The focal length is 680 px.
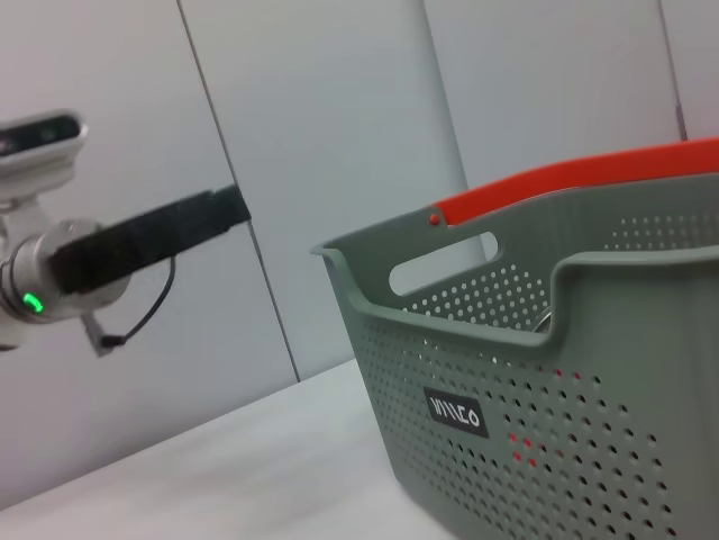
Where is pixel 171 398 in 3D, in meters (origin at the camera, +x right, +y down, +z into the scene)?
(-0.234, 0.153, 0.824)

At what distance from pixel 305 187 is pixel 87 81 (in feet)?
0.886

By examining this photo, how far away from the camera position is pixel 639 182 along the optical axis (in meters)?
0.528

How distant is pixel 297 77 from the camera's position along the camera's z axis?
2.738 ft

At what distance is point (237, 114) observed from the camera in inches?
32.07

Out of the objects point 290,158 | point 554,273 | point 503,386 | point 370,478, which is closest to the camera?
point 554,273

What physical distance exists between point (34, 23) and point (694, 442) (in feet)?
2.454

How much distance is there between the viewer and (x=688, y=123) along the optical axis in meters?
0.547

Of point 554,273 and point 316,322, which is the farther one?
point 316,322

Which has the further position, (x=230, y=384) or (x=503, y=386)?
(x=230, y=384)

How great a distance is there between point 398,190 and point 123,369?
40.6 centimetres

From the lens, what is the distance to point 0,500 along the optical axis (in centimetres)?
76.5

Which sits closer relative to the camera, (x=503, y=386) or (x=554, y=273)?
(x=554, y=273)

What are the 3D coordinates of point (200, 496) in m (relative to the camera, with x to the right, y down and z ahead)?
(-0.151, 0.205, 0.627)

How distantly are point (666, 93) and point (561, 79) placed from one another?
0.439 feet

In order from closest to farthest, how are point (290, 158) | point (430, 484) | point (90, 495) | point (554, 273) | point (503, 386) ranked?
point (554, 273) → point (503, 386) → point (430, 484) → point (90, 495) → point (290, 158)

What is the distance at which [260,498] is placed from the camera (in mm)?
589

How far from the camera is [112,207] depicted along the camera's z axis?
0.777 m

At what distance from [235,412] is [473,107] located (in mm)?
469

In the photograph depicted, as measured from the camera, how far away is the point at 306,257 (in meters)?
0.865

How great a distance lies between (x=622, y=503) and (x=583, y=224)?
1.106ft

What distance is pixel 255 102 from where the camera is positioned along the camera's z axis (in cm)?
82.1

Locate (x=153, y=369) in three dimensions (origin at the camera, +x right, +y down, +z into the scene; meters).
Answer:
(-0.253, 0.116, 0.813)
